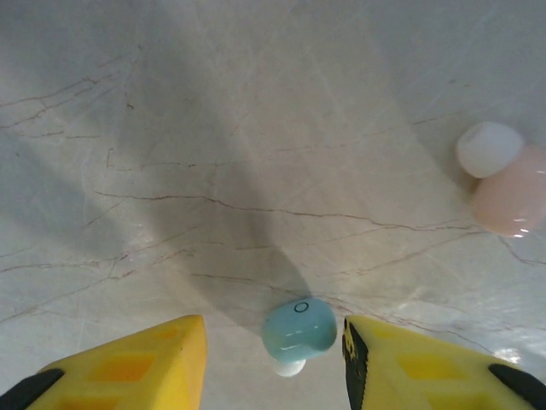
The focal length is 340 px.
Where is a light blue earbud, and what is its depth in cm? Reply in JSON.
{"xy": [299, 327], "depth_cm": 9.2}
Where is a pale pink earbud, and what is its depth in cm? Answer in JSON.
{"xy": [512, 203], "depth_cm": 7.7}
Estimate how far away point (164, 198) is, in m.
0.085
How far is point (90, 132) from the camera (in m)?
0.078
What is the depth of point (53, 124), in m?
0.077
